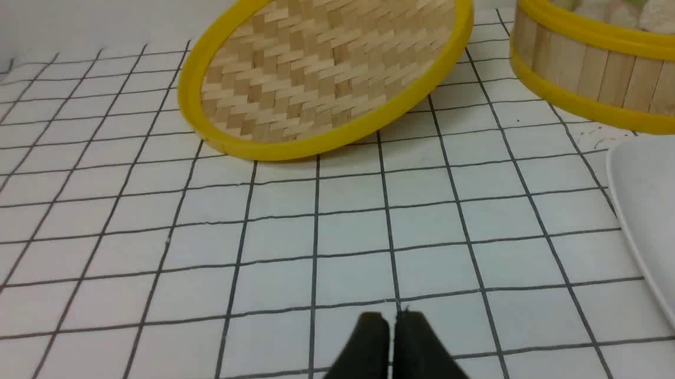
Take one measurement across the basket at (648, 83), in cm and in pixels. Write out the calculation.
Actual size ≈ 7.0 cm
Opposite edges: (624, 128), (642, 32)
Size in the image = sqrt((642 - 624)^2 + (128 - 32)^2) = 98 px
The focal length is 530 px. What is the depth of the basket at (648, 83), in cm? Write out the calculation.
Distance from the camera = focal length * actual size / size in the image = 530 * 7.0 / 98 = 37.9 cm
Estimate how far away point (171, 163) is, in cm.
40.8
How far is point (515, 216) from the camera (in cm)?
34.1
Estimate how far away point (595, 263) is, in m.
0.307
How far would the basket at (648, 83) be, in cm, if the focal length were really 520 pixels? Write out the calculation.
Distance from the camera = focal length * actual size / size in the image = 520 * 7.0 / 98 = 37.1 cm
